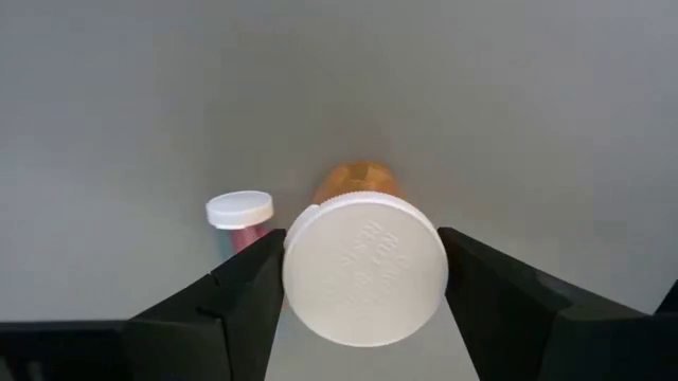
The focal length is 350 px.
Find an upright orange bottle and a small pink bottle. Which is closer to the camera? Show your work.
Upright orange bottle: pixel (362, 266), depth ≈ 8.7 cm
Small pink bottle: pixel (241, 216), depth ≈ 13.8 cm
Depths: 8.7 < 13.8
Closer to the camera: upright orange bottle
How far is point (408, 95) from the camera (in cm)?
13.7
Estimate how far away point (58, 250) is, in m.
0.17
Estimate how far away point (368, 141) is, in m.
0.14
